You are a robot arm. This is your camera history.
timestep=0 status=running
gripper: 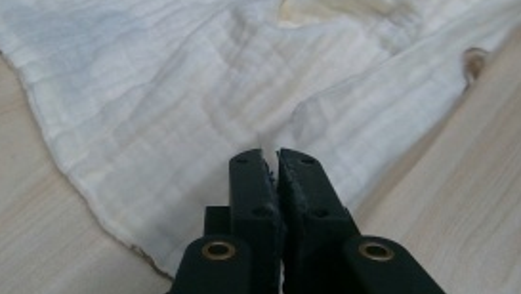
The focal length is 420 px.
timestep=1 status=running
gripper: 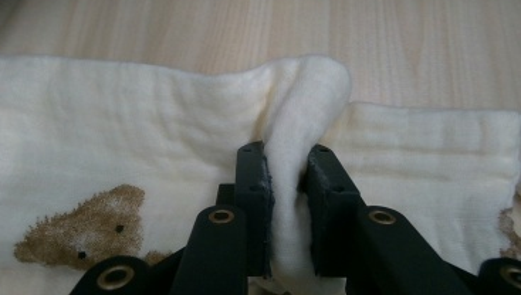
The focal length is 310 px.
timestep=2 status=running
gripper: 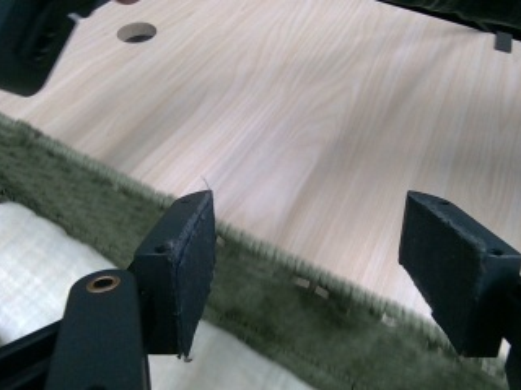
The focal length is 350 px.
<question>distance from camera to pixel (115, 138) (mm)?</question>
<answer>Close to 352 mm.</answer>
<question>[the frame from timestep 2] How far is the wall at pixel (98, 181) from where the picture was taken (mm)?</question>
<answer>It's about 185 mm away.</answer>
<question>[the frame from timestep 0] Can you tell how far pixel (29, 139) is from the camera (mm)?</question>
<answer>168 mm or so.</answer>
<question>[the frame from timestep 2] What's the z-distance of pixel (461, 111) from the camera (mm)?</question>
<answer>Around 383 mm.</answer>
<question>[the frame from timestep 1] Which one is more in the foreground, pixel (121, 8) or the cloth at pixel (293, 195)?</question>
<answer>That's the cloth at pixel (293, 195).</answer>
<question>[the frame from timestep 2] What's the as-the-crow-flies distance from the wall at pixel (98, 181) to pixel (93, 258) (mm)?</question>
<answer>About 115 mm, straight-line.</answer>
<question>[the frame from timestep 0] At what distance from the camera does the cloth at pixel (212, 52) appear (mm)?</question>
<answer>About 206 mm.</answer>
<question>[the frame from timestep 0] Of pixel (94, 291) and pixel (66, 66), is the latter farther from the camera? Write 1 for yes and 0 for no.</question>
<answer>1</answer>
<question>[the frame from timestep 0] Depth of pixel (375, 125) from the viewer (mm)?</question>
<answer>Pixel (375, 125) sits about 187 mm away.</answer>
